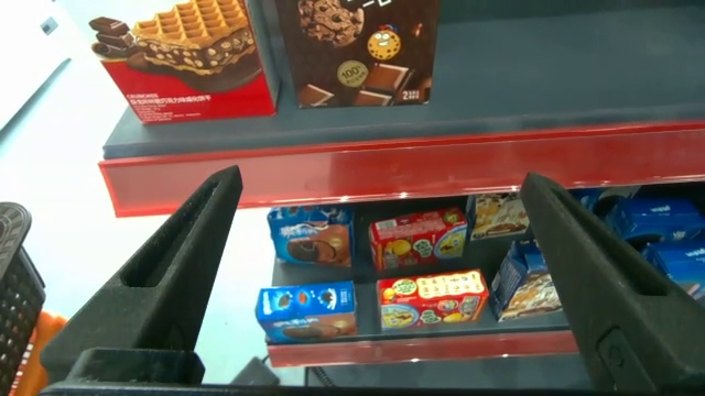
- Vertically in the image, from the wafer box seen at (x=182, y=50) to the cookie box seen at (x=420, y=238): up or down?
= down
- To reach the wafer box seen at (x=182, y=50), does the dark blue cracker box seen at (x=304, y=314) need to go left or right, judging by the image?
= left
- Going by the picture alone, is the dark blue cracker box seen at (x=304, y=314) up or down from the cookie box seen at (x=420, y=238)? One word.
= down
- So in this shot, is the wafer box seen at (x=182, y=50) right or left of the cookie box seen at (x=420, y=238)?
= left
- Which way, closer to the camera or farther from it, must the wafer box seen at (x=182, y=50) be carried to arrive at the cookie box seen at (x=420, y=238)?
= farther
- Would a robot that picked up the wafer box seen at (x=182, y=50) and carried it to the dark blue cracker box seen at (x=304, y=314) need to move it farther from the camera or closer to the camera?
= farther
